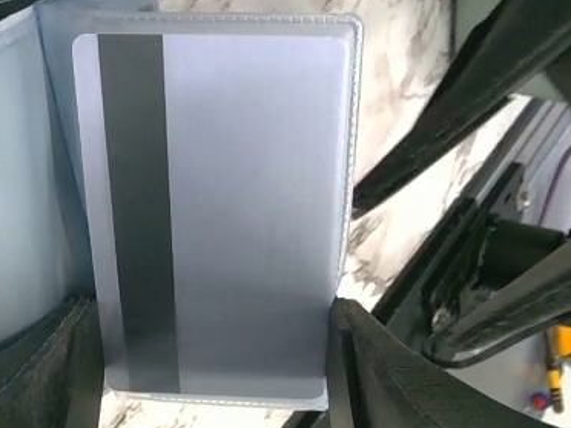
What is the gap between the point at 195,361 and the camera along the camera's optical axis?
14.2 cm

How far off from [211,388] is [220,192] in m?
0.051

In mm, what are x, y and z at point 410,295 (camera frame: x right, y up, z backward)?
(90, -59, -442)

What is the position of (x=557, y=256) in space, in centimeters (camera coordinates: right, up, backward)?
(7.2, -1.2, -16.3)

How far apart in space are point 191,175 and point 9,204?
1.43 inches

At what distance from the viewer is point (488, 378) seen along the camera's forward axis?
2.198 ft

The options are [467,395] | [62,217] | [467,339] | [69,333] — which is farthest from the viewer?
[467,339]

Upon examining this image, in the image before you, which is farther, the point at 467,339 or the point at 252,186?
the point at 467,339

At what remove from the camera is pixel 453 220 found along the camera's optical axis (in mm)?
488

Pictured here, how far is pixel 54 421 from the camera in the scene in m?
0.097

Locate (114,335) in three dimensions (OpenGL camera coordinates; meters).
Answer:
(-0.041, -0.029, -0.139)

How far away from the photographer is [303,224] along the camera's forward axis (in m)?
0.129

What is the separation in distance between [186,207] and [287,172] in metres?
0.023

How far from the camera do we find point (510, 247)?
498 mm

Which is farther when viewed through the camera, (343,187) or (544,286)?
(544,286)

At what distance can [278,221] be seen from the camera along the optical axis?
12.9cm

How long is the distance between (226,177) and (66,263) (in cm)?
4.3

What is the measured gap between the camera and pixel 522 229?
508 millimetres

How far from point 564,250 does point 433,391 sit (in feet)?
0.309

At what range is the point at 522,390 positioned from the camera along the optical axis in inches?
32.22

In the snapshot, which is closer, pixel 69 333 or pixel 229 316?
pixel 69 333

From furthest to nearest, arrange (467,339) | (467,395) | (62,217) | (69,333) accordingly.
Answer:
(467,339) > (62,217) > (69,333) > (467,395)

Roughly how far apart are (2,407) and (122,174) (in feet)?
0.194
